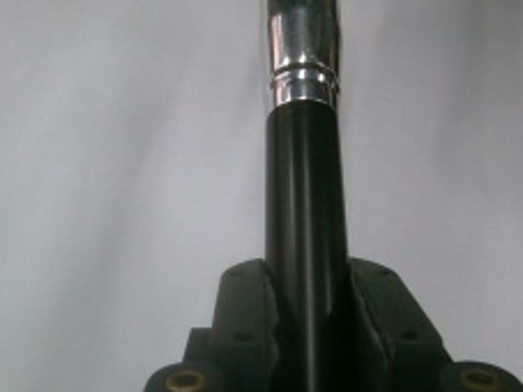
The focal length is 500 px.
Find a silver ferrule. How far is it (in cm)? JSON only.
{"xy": [300, 19], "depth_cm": 12.0}
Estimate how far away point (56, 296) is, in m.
0.172
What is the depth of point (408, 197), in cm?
21.9
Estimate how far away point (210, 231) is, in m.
0.194
